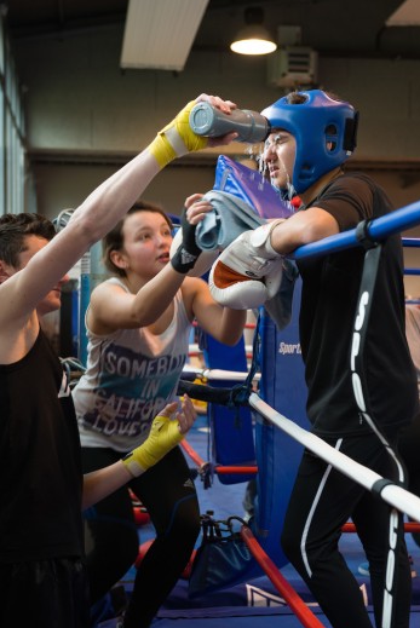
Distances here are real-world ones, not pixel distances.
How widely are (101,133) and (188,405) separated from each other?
10.1m

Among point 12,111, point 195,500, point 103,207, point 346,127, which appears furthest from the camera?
point 12,111

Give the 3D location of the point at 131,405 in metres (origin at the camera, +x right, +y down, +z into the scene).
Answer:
(-0.21, 0.24, 2.17)

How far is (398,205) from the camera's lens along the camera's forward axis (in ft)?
44.7

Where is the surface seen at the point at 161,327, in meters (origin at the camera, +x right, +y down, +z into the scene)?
(-0.13, 0.04, 2.20)

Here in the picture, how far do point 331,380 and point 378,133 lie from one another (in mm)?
10860

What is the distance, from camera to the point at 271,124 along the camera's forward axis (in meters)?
1.76

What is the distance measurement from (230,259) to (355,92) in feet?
35.5

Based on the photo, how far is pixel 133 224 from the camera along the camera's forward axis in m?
2.23

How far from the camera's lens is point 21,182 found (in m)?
11.2

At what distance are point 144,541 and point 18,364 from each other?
1.99 m

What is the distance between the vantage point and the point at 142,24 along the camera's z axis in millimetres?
8929

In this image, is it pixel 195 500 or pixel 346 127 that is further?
pixel 195 500

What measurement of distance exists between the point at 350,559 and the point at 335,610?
1.70 meters

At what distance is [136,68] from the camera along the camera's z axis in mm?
11328

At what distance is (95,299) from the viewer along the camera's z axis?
2.07m

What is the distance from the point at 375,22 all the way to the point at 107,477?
37.0 ft

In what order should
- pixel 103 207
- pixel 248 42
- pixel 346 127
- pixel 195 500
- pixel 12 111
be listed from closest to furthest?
pixel 103 207 < pixel 346 127 < pixel 195 500 < pixel 248 42 < pixel 12 111

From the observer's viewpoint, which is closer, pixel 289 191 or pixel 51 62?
pixel 289 191

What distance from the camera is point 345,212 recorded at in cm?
149

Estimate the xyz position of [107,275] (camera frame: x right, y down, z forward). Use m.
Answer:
(-0.38, -0.14, 3.07)

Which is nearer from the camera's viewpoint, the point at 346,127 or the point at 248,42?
the point at 346,127

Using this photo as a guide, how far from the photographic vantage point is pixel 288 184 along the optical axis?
72.1 inches
